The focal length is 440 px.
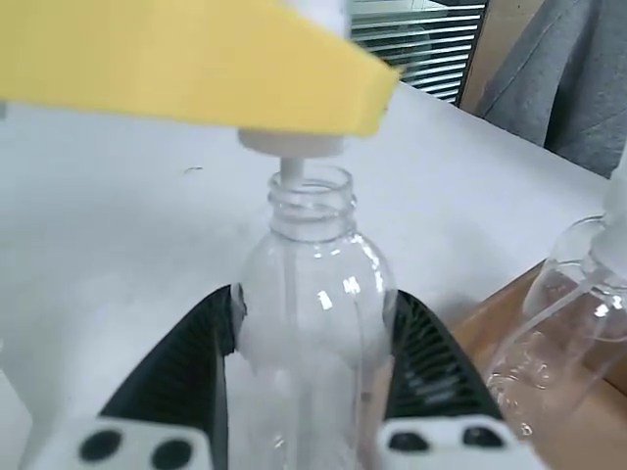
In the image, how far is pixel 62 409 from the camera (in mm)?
210

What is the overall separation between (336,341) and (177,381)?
0.043 m

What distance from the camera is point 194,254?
29.8cm

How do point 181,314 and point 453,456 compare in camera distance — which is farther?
point 181,314

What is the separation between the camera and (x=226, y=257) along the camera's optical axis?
300 millimetres

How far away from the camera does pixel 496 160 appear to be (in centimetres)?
45.6

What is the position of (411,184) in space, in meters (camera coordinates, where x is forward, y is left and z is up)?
(0.400, -0.080, 0.046)

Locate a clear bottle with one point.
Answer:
[312,284]

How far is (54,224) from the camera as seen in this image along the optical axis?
1.000 feet

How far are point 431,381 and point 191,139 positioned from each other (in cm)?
37.1

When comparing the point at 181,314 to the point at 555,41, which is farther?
the point at 555,41

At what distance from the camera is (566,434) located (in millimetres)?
231

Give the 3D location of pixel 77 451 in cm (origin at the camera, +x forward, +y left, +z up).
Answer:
(7.0, 3.9, -3.4)

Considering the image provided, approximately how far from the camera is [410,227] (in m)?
0.349

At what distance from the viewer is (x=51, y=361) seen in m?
0.227

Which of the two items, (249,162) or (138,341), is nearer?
(138,341)

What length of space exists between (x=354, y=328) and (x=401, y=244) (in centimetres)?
22.3

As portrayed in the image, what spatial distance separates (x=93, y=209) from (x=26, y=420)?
0.161 metres
